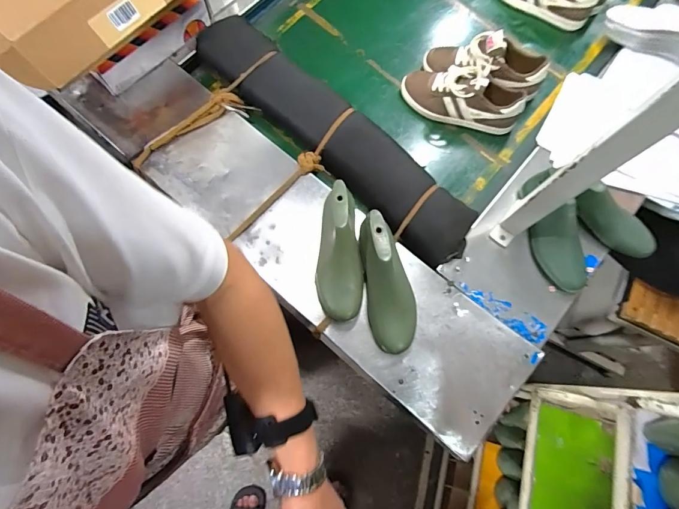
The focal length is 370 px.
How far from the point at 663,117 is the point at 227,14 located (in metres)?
0.91

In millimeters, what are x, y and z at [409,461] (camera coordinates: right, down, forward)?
(237, 697, 1236)

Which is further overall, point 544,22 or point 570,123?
point 544,22

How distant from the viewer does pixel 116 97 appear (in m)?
0.83

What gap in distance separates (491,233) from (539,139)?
0.25 meters

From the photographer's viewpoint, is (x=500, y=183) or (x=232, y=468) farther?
(x=232, y=468)

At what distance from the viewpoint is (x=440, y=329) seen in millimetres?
692

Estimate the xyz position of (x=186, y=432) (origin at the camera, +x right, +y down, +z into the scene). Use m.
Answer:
(-0.190, 0.221, 0.455)

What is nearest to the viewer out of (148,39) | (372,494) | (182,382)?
(182,382)

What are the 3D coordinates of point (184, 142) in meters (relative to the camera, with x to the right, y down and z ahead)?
(-0.338, -0.243, 0.798)

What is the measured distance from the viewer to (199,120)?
2.640ft

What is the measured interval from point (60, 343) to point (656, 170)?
40.14 inches

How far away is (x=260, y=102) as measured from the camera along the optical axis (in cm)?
83.4

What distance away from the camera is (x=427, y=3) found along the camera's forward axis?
950mm

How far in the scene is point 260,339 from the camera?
0.36 m

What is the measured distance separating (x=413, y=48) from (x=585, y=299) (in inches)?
37.20

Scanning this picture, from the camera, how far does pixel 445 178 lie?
32.63 inches

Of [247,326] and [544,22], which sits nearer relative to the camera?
[247,326]

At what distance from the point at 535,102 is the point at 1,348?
3.390 feet

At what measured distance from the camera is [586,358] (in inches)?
51.03

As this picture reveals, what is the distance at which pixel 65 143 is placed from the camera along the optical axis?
202 mm

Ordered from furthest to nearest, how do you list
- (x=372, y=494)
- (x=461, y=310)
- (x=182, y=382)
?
(x=372, y=494)
(x=461, y=310)
(x=182, y=382)

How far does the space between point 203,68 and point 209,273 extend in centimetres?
78.3
